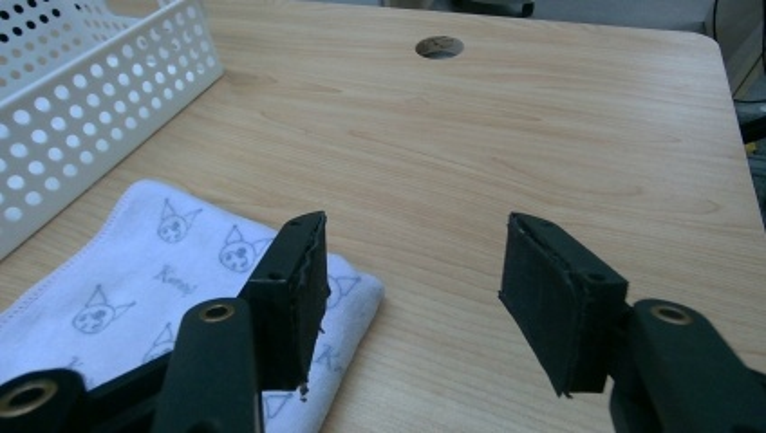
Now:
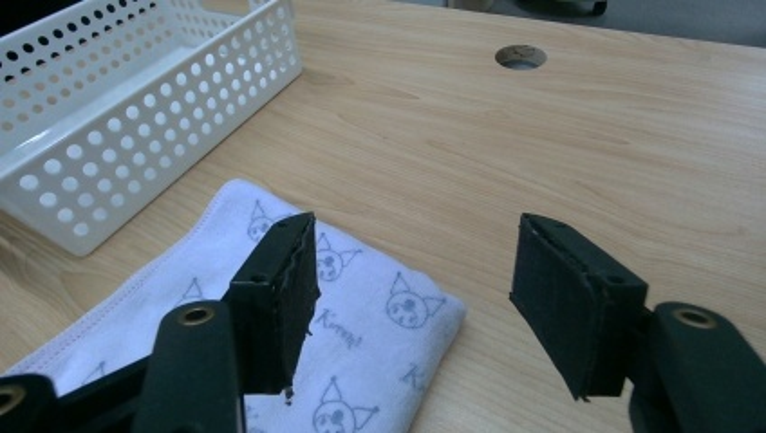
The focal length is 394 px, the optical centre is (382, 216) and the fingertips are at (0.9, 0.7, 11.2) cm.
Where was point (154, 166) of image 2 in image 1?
[56, 175]
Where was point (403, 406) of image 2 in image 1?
[318, 389]
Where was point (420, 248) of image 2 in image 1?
[341, 234]
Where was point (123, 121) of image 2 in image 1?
[11, 127]
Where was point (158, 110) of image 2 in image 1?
[54, 115]
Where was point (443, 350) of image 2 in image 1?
[362, 330]
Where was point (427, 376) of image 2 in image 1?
[343, 356]
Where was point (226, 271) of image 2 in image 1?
[135, 274]
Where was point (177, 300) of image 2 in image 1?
[79, 310]
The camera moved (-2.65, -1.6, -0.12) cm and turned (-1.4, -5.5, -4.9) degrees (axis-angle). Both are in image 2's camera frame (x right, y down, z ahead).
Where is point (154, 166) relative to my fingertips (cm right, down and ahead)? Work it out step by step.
Same point in image 1: (56, 175)
Lens distortion: small
With the camera's turn undone = (56, 175) rotated by (1.4, 5.5, 4.9) degrees = (119, 144)
Disparity in x = 119 − 154 = -35 px
Pixels from centre = 119 − 382 = -263 px
Depth = (focal length × move right − pixels from centre × move ahead) ÷ disparity = (394 × (-2.65) − (-263) × (-0.12)) ÷ (-35) = (-1044.1 − 31.56) ÷ (-35) = -1075.66 ÷ (-35) = 30.7 cm
Right of the camera = (x − centre x) × depth ÷ focal length = (154 − 382) × 30.7 ÷ 394 = -17.8 cm
Down from the camera = (y − centre y) × depth ÷ focal length = (166 − 216) × 30.7 ÷ 394 = -3.9 cm
From the fingertips = (right, down, depth) − fingertips = (-17.8, -3.9, 30.7) − (0.9, 0.7, 11.2) = (-18.7, -4.6, 19.5) cm
Between the fingers? no
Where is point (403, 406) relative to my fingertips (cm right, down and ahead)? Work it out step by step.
Same point in image 1: (318, 389)
Lens distortion: small
With the camera's turn undone = (318, 389) rotated by (1.4, 5.5, 4.9) degrees = (343, 371)
Disparity in x = 343 − 403 = -60 px
Pixels from centre = 343 − 382 = -39 px
Depth = (focal length × move right − pixels from centre × move ahead) ÷ disparity = (394 × (-2.65) − (-39) × (-0.12)) ÷ (-60) = (-1044.1 − 4.68) ÷ (-60) = -1048.78 ÷ (-60) = 17.5 cm
Right of the camera = (x − centre x) × depth ÷ focal length = (403 − 382) × 17.5 ÷ 394 = 0.9 cm
Down from the camera = (y − centre y) × depth ÷ focal length = (406 − 216) × 17.5 ÷ 394 = 8.4 cm
From the fingertips = (right, down, depth) − fingertips = (0.9, 8.4, 17.5) − (0.9, 0.7, 11.2) = (0.0, 7.7, 6.3) cm
Between the fingers? no
